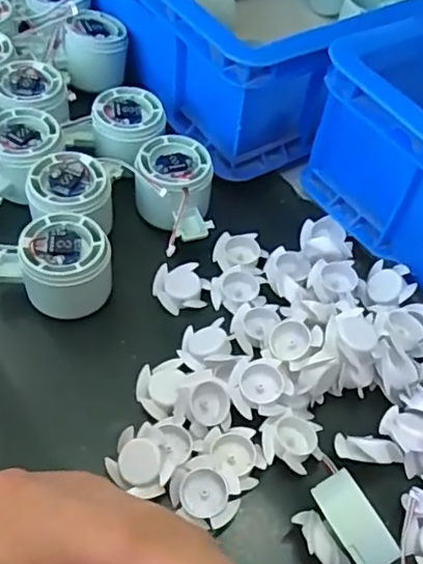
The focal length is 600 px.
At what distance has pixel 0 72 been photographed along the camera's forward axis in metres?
0.504

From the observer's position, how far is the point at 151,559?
0.406 ft

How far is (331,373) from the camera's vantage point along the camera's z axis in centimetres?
37.9

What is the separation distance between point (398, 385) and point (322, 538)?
11.9cm

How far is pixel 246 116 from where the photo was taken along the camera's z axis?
0.464 m

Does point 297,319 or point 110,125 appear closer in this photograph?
point 297,319

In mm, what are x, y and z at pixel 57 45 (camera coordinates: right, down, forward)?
(-134, -206, 547)

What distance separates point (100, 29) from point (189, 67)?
0.387 feet

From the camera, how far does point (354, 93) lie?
0.408m

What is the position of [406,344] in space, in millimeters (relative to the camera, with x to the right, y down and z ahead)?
(133, 43, 403)

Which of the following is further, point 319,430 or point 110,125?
point 110,125

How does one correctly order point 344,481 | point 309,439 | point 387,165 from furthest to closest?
point 387,165 → point 309,439 → point 344,481

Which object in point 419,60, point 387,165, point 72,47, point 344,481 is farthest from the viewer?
point 72,47

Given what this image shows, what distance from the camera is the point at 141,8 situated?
51.5cm

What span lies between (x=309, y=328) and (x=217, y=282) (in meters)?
0.082

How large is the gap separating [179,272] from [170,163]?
84 millimetres

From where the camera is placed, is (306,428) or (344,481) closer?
(344,481)

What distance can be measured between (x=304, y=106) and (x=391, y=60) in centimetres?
8.3

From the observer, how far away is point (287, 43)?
0.428 m

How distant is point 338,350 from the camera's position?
1.247 feet

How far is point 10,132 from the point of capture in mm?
462

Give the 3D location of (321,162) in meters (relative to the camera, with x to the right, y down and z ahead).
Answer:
(0.087, -0.094, 0.479)

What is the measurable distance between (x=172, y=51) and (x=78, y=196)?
16.1 centimetres
